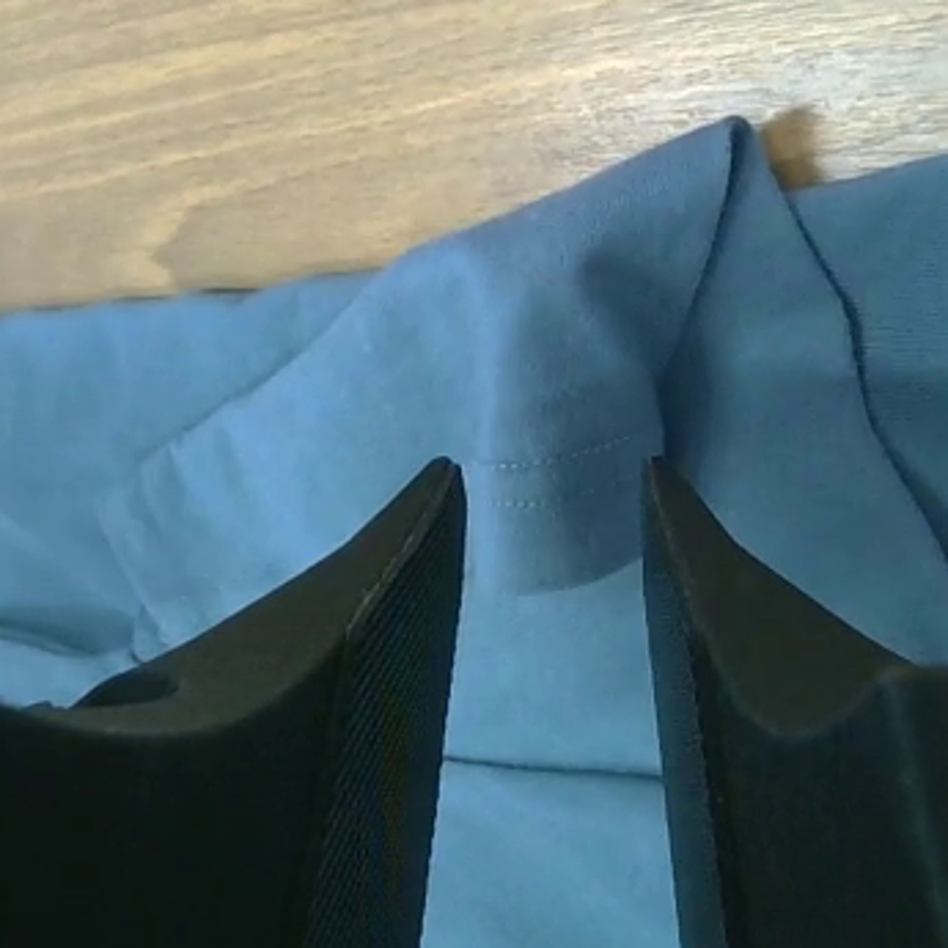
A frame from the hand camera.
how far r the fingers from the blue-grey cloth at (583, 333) The straight-line distance between the gripper tips and the blue-grey cloth at (583, 333) is 1.0 inches.
